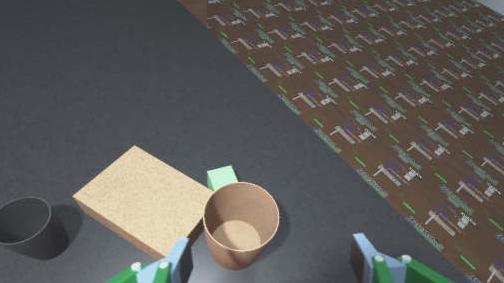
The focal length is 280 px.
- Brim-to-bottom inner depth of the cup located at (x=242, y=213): 9.1 cm
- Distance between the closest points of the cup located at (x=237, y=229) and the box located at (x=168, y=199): 0.9 cm
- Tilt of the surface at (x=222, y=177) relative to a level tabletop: 0°
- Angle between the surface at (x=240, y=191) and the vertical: 3°
